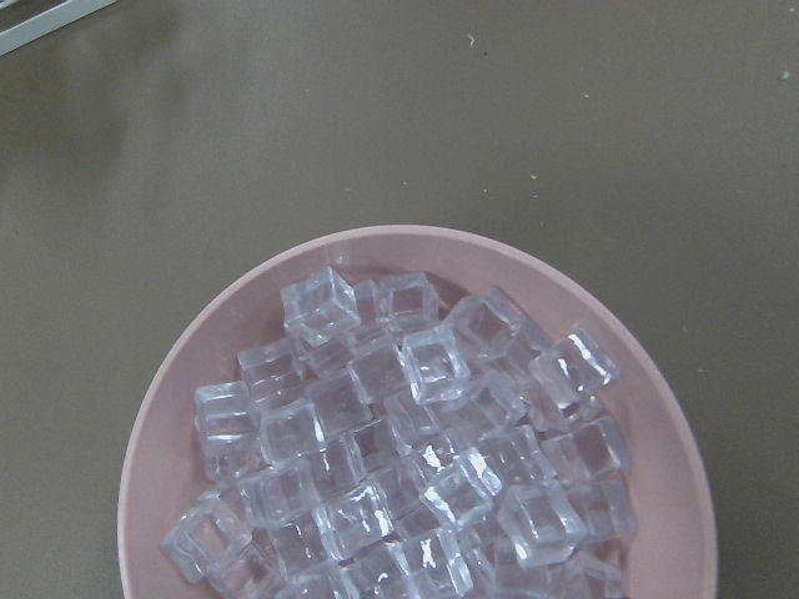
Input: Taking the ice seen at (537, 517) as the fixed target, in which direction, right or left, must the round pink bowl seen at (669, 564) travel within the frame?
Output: Left.
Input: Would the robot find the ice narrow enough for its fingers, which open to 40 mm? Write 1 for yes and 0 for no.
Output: 1
